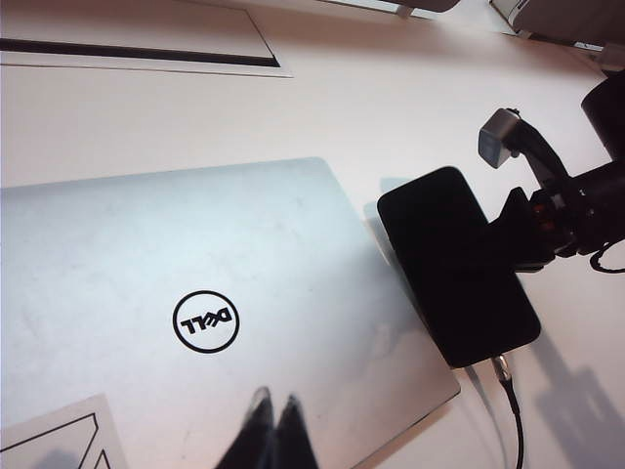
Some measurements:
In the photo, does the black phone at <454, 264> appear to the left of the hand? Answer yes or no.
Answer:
no
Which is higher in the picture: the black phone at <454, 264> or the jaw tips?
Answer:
the black phone at <454, 264>
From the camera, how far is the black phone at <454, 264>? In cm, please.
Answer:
35.9cm
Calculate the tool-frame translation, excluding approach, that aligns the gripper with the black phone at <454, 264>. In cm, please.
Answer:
right by 11.5cm and down by 11.5cm
